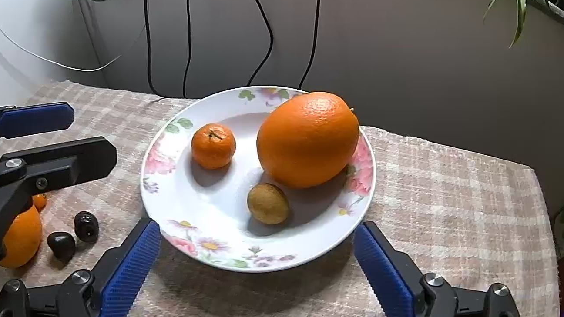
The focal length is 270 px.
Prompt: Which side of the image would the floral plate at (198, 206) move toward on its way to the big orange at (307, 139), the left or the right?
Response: right

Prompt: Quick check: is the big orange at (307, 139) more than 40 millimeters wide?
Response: Yes

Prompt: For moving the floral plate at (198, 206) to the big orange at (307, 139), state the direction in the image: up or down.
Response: up

